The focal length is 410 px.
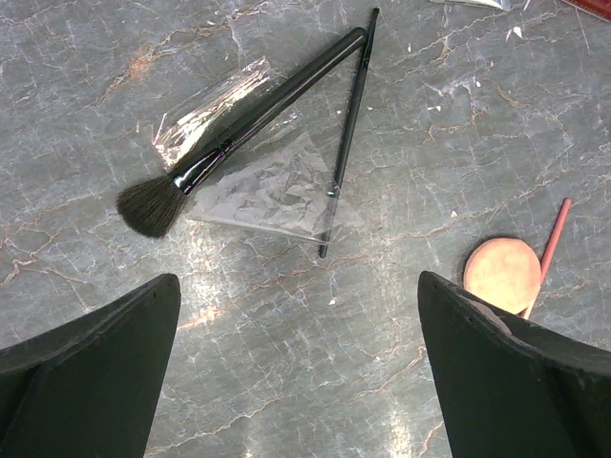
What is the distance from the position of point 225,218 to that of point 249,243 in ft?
0.078

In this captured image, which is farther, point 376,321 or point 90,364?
point 376,321

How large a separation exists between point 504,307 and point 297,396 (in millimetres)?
167

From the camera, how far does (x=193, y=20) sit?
251 mm

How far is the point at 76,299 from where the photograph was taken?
0.276 meters

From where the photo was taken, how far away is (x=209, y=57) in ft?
0.841

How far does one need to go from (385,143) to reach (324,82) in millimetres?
57

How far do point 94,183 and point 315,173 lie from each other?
143mm

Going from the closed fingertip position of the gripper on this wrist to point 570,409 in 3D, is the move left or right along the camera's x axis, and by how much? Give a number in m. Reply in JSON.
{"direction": "right", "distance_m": 0.045}

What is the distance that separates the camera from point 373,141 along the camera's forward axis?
27.8 cm

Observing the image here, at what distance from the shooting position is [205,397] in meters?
0.301

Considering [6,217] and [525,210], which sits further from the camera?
[525,210]

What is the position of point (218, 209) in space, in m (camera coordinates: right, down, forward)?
(-0.058, -0.013, 0.273)

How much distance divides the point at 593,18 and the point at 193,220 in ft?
0.994

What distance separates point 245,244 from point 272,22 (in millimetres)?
143

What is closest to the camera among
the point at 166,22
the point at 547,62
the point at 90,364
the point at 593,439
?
the point at 593,439

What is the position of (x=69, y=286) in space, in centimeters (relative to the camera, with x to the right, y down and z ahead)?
(-15.9, 3.9, 27.4)

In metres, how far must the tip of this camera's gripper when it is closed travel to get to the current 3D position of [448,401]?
0.062

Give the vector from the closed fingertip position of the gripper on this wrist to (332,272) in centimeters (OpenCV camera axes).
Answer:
(2.2, 1.2, 14.4)

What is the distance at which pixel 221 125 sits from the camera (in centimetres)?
26.4

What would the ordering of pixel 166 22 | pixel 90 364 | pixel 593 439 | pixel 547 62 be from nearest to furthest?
pixel 593 439, pixel 90 364, pixel 166 22, pixel 547 62

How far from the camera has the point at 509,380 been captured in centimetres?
8.4

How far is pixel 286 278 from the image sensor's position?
29.0 centimetres

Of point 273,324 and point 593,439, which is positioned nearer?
point 593,439

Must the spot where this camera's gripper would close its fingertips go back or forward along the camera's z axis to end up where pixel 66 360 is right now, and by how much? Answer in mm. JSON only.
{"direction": "back", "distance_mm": 72}

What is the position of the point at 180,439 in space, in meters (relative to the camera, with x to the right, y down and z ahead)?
(-0.093, 0.157, 0.305)

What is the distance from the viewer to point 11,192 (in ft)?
0.847
